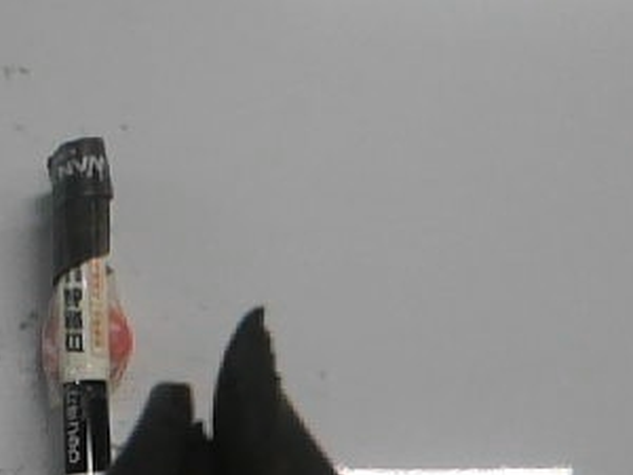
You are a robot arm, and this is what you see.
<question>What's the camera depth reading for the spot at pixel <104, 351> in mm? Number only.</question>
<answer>326</answer>
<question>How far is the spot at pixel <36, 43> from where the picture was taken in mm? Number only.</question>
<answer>376</answer>
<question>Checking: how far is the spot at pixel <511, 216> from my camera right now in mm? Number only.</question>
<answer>384</answer>
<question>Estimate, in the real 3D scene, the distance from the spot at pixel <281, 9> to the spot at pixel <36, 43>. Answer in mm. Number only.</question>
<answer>93</answer>
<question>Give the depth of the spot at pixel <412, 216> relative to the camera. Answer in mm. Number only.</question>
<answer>378</answer>
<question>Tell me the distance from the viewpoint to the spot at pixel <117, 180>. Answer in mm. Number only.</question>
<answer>367</answer>
